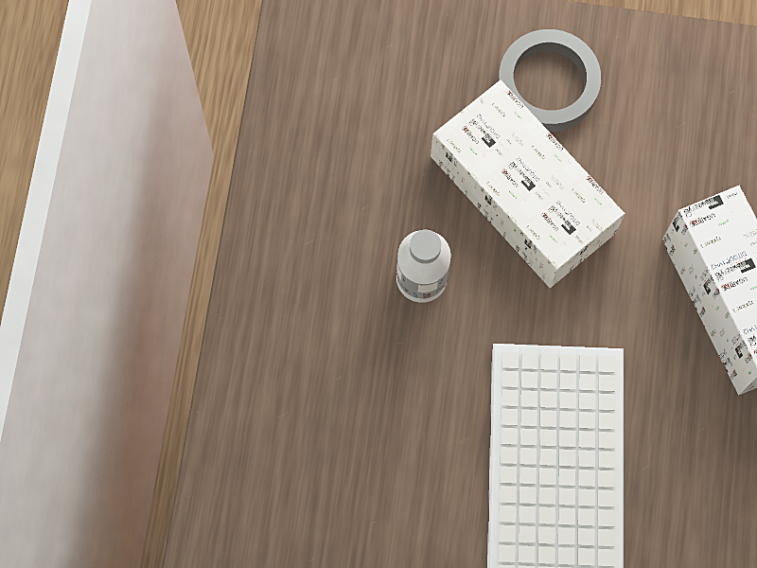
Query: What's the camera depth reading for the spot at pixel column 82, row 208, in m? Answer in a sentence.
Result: It's 1.62 m away.
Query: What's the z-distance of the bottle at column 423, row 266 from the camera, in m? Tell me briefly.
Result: Somewhere near 1.62 m.
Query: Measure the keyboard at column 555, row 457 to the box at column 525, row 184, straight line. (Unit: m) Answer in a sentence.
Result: The distance is about 0.27 m.
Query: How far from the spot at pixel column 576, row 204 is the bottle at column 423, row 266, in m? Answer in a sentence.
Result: My estimate is 0.17 m.
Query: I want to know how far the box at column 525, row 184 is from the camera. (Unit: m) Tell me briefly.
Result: Depth: 1.68 m.
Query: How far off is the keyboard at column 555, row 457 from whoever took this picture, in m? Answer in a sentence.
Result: Its depth is about 1.65 m.
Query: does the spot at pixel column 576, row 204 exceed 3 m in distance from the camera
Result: No
